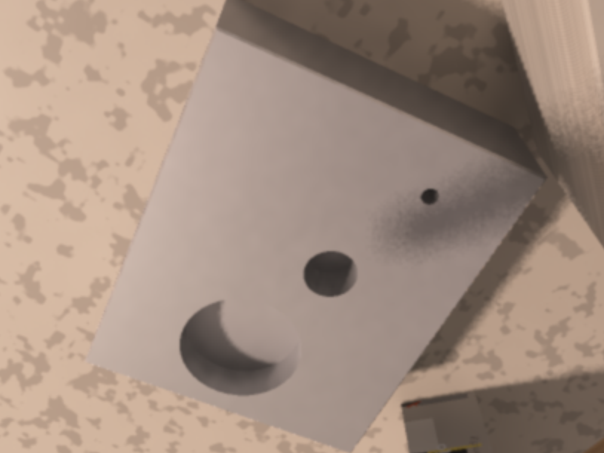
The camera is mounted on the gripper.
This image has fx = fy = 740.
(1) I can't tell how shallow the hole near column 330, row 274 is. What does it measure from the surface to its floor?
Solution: 0.01 m
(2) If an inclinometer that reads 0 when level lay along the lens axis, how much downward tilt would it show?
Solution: 61°
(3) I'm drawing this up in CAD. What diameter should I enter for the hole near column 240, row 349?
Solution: 0.03 m
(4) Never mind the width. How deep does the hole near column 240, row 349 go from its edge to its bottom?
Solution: 0.01 m
